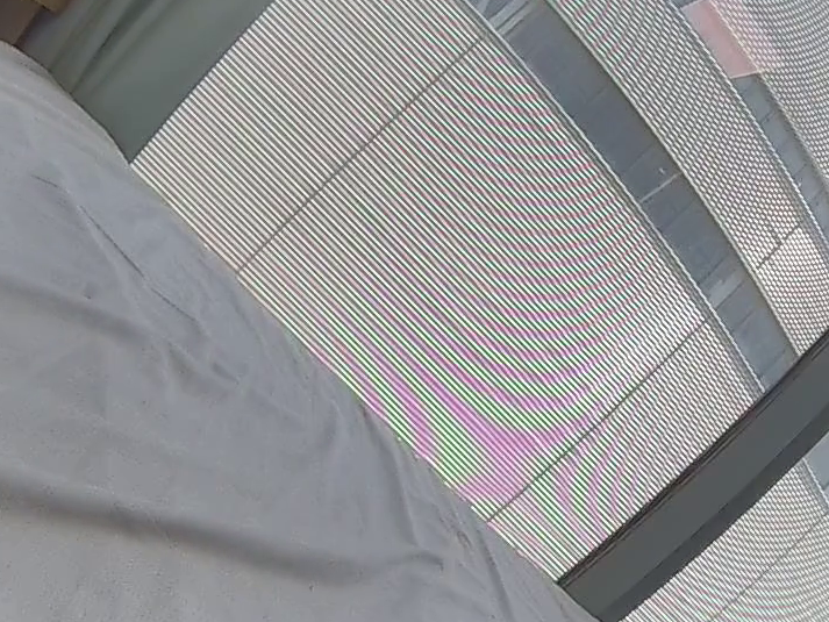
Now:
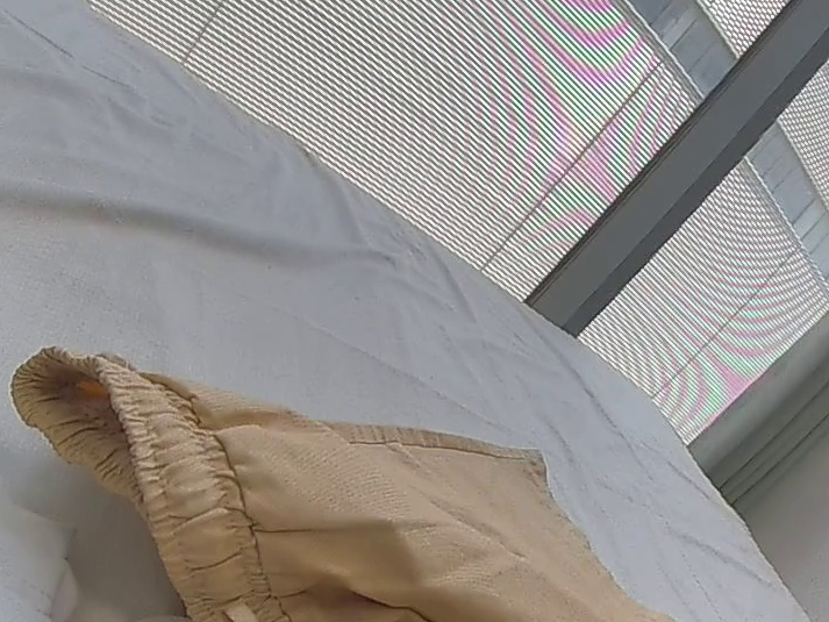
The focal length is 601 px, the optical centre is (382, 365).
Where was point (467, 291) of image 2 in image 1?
[511, 588]
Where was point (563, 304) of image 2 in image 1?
[601, 591]
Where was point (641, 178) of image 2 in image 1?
[694, 469]
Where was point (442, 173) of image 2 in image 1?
[494, 445]
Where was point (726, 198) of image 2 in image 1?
[777, 500]
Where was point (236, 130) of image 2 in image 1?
[296, 384]
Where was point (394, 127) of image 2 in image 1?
[453, 391]
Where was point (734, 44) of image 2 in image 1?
[795, 342]
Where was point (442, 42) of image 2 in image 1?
[516, 313]
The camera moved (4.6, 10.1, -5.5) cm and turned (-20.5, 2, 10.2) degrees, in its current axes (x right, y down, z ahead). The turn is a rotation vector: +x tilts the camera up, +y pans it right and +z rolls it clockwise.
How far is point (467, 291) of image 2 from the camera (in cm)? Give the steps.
Same point in image 1: (511, 588)
Lens distortion: too large to triangulate
Estimated depth ≈ 99.5 cm
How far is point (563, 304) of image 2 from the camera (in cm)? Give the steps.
Same point in image 1: (601, 591)
Lens distortion: too large to triangulate
Estimated depth ≈ 145.0 cm
